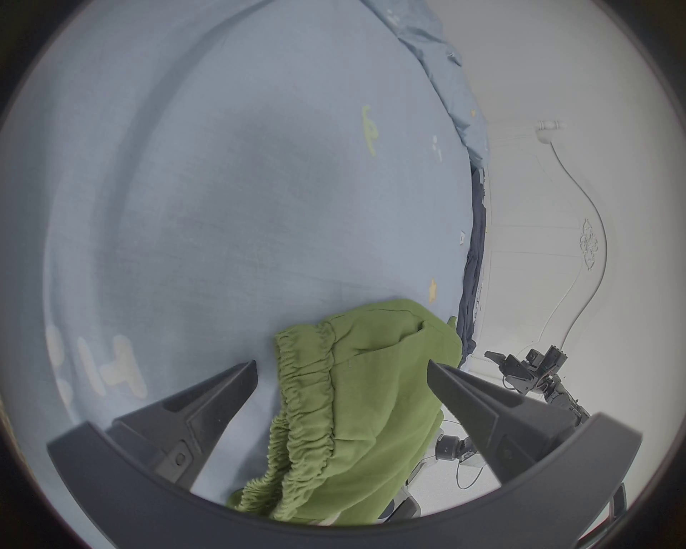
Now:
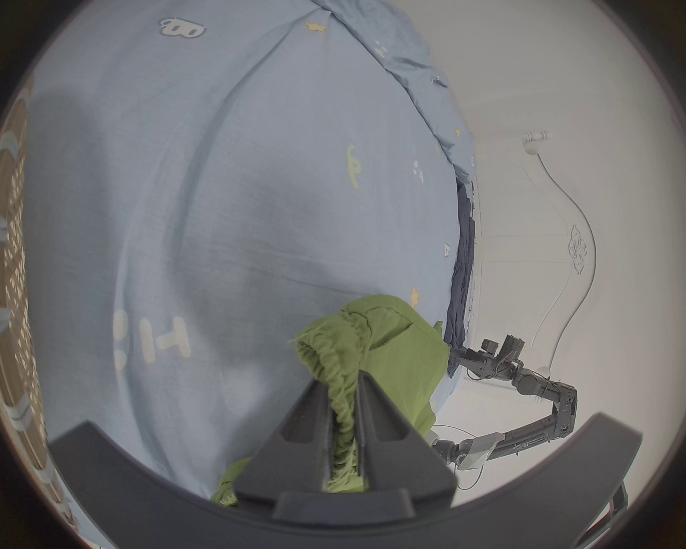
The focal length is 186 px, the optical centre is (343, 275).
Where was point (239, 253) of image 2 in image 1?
[208, 233]
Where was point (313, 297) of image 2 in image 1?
[319, 295]
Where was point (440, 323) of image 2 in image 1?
[453, 318]
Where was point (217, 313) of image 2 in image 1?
[178, 325]
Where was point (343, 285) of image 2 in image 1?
[358, 278]
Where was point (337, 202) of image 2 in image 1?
[351, 169]
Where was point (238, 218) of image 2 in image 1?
[207, 181]
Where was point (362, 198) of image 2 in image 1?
[380, 168]
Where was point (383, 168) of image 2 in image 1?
[403, 137]
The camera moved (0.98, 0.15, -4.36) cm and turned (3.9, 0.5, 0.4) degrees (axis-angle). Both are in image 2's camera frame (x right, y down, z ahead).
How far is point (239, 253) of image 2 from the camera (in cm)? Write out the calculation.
Match in image 1: (208, 233)
Lens distortion: too large to triangulate
Depth: about 11.1 cm
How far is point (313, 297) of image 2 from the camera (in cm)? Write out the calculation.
Match in image 1: (319, 295)
Lens distortion: small
Corrected for the turn = (319, 295) rotated by (-3.9, -0.5, -0.4) degrees = (317, 308)
Disparity in y = 308 - 297 = 11 px
Pixels from centre = 308 - 275 = 33 px
Depth = (focal length * move down - pixels from centre * move ahead) / disparity = (186 * 0.15 - 33 * (-4.36)) / 11 = (27.9 - (-143.88)) / 11 = 171.78 / 11 = 15.6 cm
